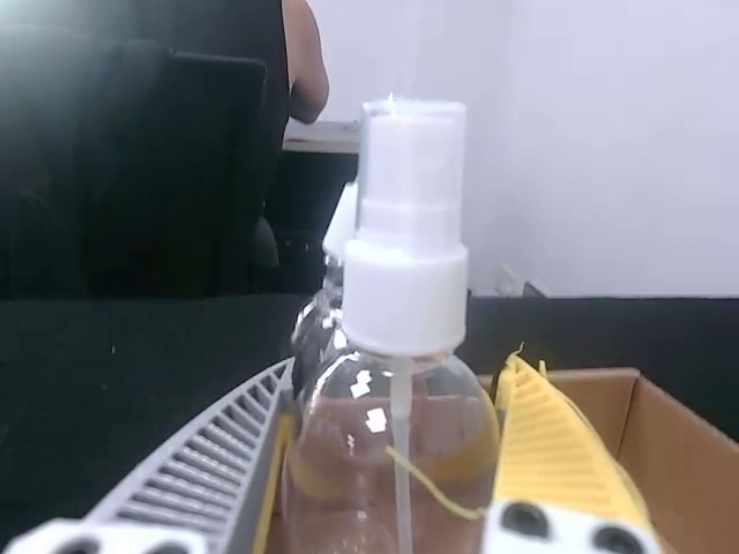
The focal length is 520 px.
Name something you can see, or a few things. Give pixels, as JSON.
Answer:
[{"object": "capped bottle", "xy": [387, 443]}]

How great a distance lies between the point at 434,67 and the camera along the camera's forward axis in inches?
57.59

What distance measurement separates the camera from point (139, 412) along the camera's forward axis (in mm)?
268

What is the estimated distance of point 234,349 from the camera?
1.078 ft

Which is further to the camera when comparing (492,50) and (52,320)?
(492,50)

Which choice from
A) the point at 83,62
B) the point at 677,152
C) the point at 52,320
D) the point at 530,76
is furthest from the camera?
the point at 530,76

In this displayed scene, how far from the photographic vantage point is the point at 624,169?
3.219 feet

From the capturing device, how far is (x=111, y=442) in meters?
0.248

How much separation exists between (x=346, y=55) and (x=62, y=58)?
110.4cm

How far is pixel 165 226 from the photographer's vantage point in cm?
58.2

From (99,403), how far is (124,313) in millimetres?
100

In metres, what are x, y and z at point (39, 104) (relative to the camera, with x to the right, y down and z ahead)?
(-0.291, -0.153, 0.485)

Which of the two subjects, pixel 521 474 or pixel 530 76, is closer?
pixel 521 474

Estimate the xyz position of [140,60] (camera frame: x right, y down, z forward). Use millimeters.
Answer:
(-204, -199, 500)

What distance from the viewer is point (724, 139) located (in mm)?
796

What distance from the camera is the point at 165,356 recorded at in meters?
0.316

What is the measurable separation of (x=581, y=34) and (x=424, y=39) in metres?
0.500

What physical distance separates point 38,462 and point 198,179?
0.392 metres
